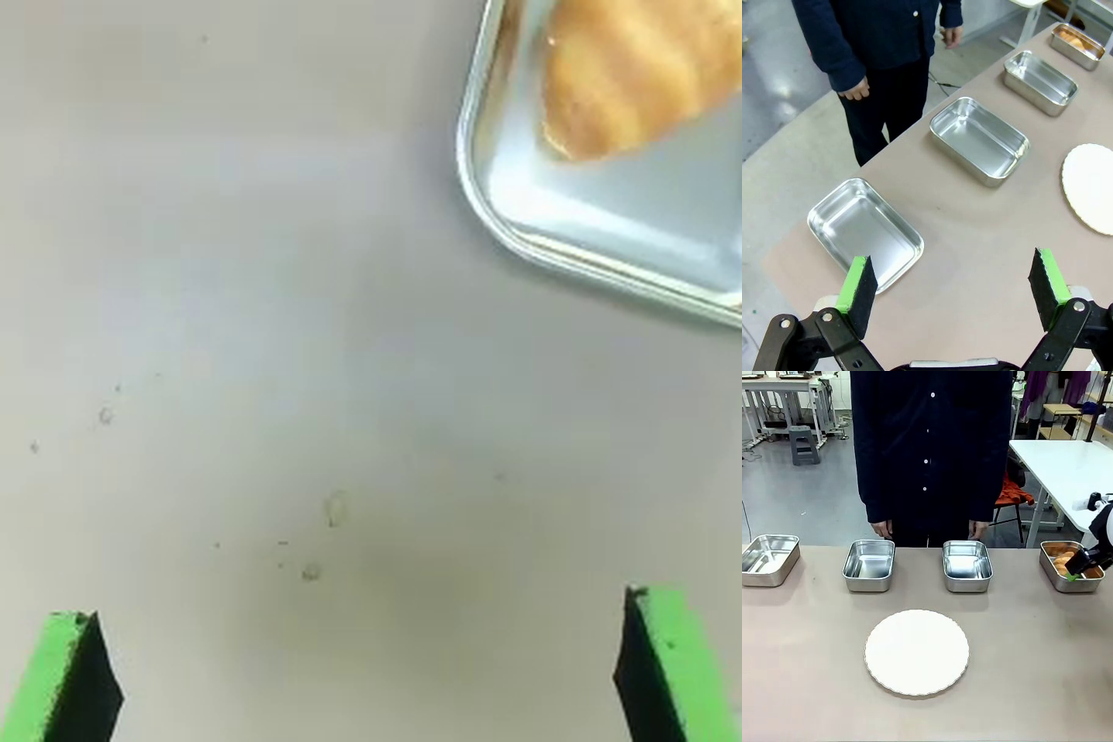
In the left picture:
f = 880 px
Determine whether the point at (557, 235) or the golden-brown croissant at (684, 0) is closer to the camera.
The golden-brown croissant at (684, 0).
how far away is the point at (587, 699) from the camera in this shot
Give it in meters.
0.267 meters.
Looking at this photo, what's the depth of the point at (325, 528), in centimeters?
26.2 centimeters.
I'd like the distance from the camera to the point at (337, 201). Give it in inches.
10.2 inches.
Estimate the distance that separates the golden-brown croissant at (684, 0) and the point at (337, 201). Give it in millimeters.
117 millimeters.
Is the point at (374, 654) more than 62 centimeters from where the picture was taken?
Nope.
